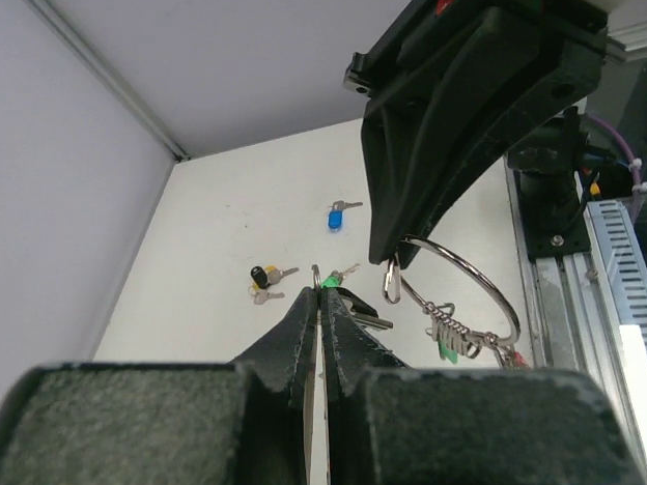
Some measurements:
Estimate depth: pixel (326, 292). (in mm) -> Looks like 135 mm.
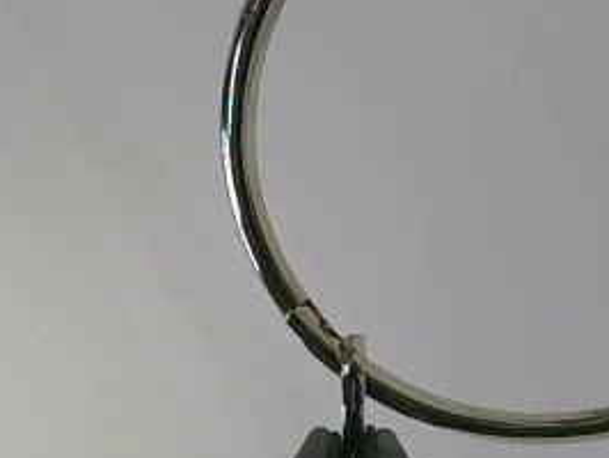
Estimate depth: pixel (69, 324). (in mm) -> Looks like 810 mm.
